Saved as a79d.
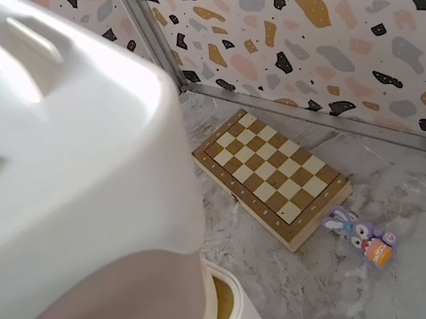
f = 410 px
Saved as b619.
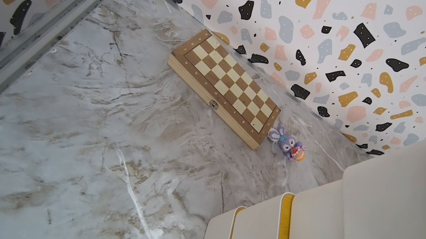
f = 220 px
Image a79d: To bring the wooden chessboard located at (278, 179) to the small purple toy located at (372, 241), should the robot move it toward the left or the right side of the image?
Right.
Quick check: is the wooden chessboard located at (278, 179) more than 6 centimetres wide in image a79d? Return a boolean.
True
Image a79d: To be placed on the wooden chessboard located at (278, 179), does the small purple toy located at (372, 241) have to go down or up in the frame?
Up.
